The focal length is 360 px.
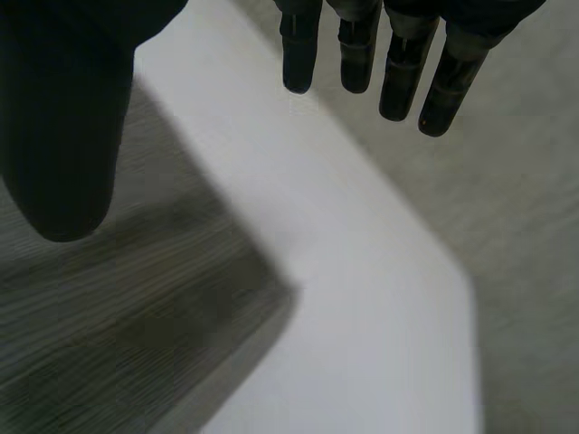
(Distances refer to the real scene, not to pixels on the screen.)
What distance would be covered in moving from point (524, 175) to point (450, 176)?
0.11m

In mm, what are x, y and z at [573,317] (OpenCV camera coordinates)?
(516, 187, 635)

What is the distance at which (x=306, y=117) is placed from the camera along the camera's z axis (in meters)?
0.59

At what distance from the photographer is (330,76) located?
656mm

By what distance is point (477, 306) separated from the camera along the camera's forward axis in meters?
0.70

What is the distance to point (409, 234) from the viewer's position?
61.2cm

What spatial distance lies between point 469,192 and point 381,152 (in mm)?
170

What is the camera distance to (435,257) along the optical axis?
25.01 inches

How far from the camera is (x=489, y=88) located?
0.56 meters

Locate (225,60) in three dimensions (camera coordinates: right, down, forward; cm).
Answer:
(-8.6, -21.8, 50.3)

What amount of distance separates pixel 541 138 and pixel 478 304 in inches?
12.90

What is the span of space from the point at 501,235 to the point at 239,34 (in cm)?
58.1

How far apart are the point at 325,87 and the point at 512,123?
32.1 cm

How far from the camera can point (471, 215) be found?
0.64 meters

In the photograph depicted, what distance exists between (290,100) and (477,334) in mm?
591

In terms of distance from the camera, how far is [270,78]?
0.58 metres

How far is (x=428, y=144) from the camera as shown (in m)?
0.63

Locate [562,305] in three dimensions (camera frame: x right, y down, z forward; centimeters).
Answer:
(49.6, 16.4, 63.5)
